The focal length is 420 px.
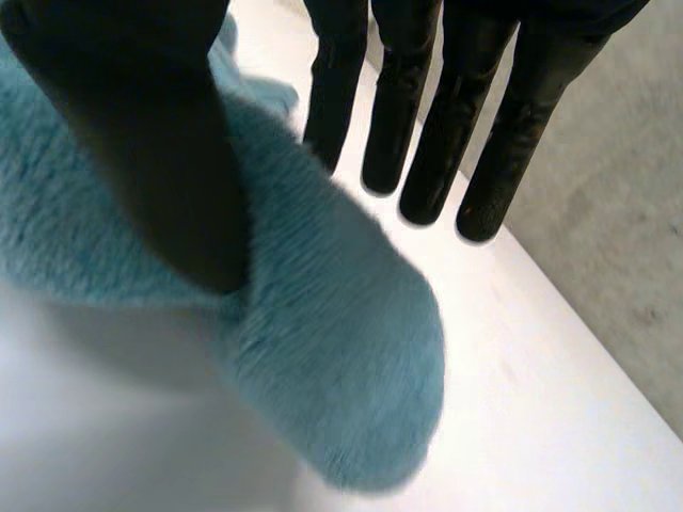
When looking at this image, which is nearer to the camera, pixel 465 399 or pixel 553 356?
pixel 465 399

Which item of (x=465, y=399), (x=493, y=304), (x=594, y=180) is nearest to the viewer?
(x=465, y=399)

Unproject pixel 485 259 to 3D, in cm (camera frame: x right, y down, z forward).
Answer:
(18.6, 0.9, 53.1)

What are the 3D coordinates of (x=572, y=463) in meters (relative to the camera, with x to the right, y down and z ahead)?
(0.187, 0.168, 0.331)

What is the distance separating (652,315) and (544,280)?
0.466 feet

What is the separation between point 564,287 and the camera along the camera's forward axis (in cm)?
64.9

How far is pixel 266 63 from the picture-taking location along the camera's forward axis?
51.8 cm

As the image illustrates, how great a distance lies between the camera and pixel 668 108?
22.45 inches

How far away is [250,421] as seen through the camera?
19.0 cm

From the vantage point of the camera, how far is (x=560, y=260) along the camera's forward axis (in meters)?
0.654

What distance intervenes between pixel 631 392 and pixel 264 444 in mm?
566

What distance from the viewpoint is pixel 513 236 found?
70.4cm

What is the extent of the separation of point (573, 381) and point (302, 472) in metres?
0.372

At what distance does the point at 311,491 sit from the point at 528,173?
64.8cm

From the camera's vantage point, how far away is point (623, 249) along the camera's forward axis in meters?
0.598

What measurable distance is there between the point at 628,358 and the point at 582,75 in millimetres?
430

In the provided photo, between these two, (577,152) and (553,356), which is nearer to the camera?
(553,356)

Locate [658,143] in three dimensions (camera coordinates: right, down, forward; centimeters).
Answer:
(44.4, -15.1, 57.6)

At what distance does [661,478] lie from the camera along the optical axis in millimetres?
420

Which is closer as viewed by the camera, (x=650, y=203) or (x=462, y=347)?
(x=462, y=347)

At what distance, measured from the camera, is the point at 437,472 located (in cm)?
23.9

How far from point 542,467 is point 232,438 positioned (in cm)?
24.2

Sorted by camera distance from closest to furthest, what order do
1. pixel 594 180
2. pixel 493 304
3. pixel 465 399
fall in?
pixel 465 399
pixel 493 304
pixel 594 180
